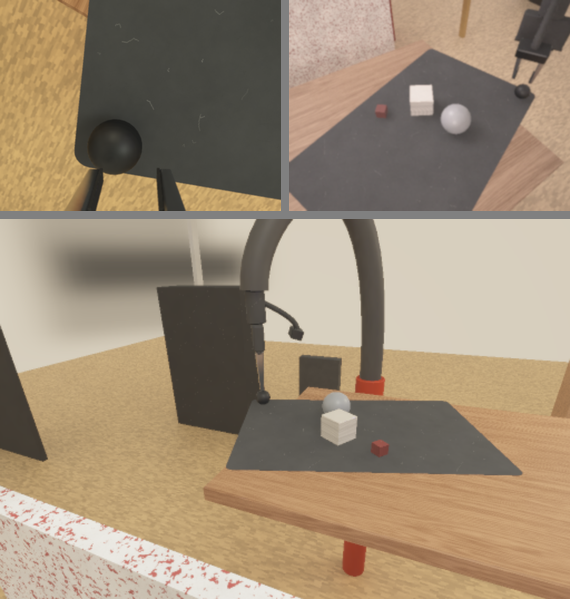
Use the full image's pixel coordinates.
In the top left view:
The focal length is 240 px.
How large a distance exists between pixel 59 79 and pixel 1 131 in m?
0.375

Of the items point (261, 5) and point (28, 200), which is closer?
point (261, 5)

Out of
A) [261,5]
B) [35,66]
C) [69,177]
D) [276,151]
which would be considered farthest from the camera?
[69,177]

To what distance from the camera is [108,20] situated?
17.1 centimetres

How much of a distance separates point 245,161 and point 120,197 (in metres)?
1.073

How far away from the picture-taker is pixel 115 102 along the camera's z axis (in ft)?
0.620

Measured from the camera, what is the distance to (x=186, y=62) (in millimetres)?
178

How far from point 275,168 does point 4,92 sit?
1090mm

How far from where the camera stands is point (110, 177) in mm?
1147

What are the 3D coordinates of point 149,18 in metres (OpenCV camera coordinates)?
(0.006, -0.061, 0.169)

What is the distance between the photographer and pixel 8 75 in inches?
39.87

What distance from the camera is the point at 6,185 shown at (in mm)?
1180

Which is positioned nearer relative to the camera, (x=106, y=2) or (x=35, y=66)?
(x=106, y=2)

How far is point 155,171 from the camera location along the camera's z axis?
0.206m

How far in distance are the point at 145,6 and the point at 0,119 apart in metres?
1.107

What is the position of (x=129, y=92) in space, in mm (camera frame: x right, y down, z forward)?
(-8, -10, 186)

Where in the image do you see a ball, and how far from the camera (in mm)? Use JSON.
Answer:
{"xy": [115, 146], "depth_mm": 159}

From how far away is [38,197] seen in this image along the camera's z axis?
1.196 metres
